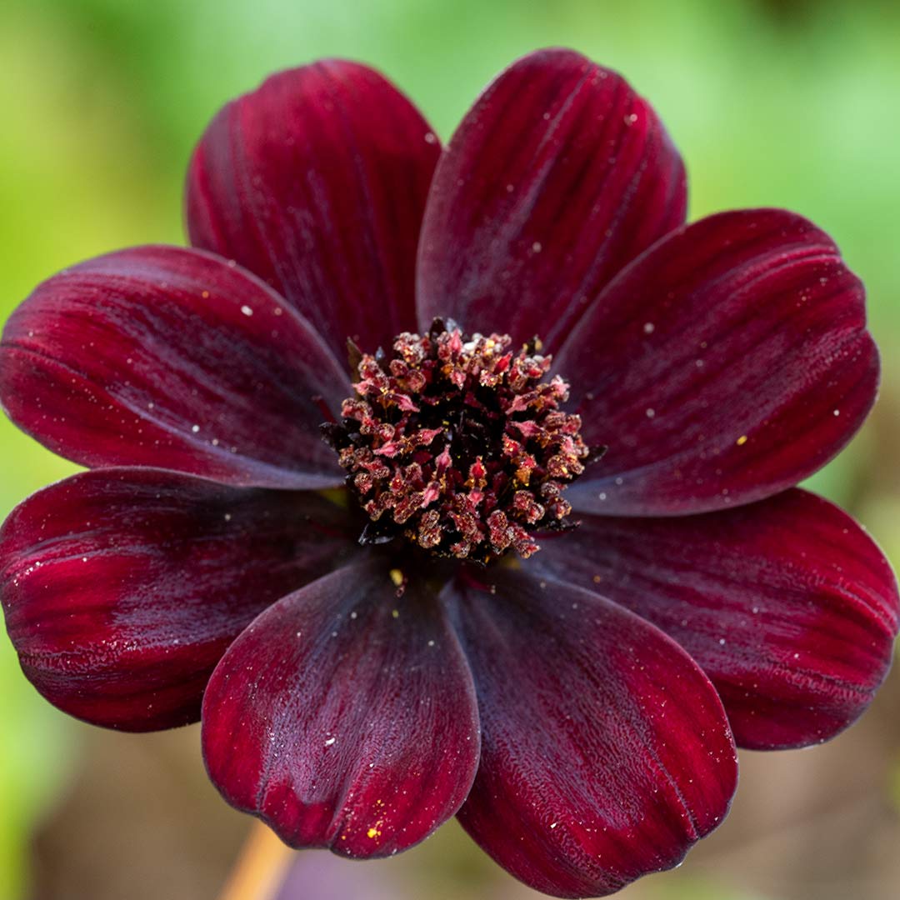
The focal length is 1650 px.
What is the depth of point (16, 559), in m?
0.067
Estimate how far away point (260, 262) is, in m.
0.079
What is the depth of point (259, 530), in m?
0.075
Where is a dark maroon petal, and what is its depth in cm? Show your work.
Pixel: (721, 367)
Endpoints: (572, 502), (840, 258)
Size in pixels = √((840 - 572)² + (502 - 258)²) = 362 px
Real size ≈ 1.7 cm
Depth = focal length × real size / size in pixels = 1650 × 1.7 / 362 = 7.7 cm
